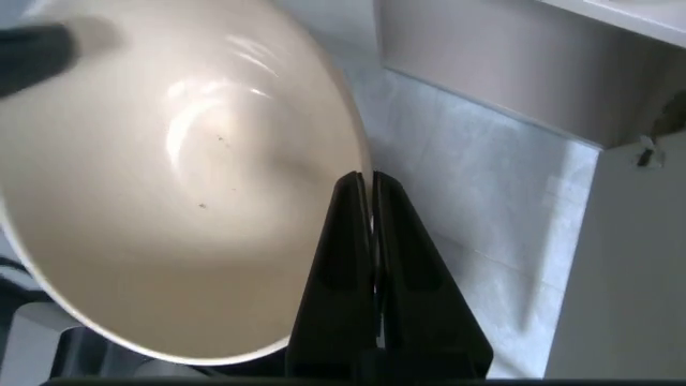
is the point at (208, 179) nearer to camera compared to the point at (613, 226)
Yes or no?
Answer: yes
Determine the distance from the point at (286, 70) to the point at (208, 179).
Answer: ~7.6 centimeters
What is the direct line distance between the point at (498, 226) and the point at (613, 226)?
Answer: ~21.8 centimeters
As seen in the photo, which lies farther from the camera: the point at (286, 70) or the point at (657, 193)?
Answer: the point at (657, 193)
